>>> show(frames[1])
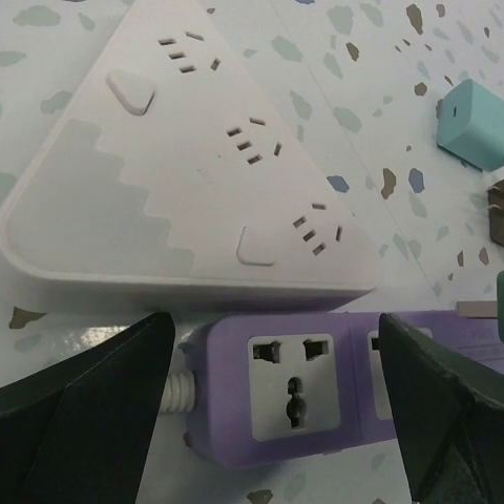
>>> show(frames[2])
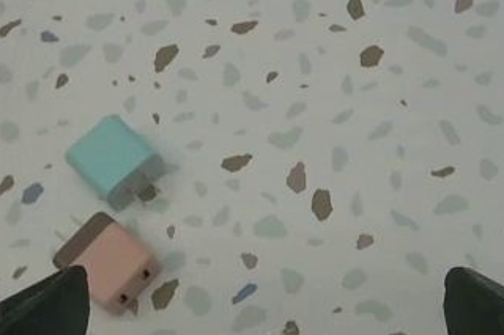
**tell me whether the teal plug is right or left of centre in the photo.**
left

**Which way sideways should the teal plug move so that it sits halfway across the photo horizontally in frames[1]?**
left

